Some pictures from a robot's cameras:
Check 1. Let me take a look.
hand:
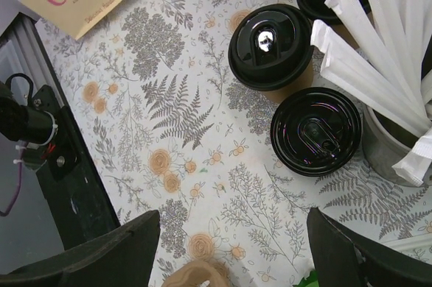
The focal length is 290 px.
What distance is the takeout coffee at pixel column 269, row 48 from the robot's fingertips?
197 mm in a straight line.
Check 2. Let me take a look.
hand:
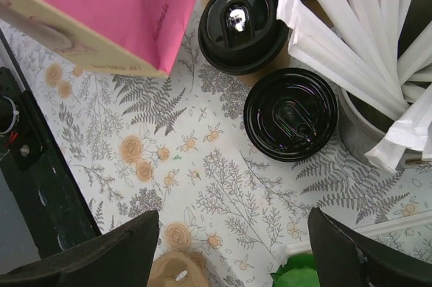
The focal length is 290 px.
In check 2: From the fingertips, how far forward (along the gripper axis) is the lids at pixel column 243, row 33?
I'd say 182 mm.
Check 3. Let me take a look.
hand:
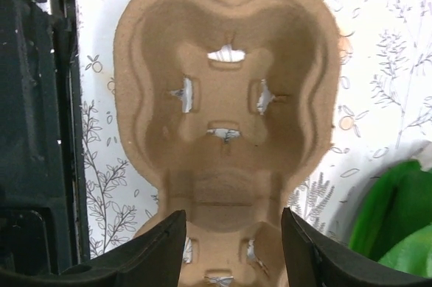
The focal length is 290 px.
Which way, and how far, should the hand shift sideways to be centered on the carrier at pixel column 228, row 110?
3 mm to the left to line up with the carrier at pixel column 228, row 110.
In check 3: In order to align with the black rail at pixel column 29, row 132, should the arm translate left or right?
Left, no doubt.
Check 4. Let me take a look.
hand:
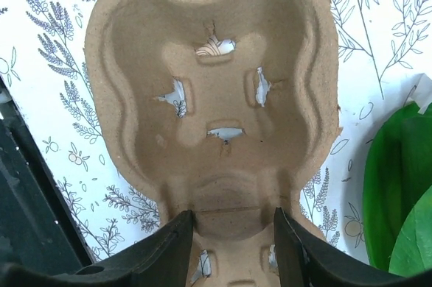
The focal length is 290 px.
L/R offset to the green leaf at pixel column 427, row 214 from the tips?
83 mm to the right.
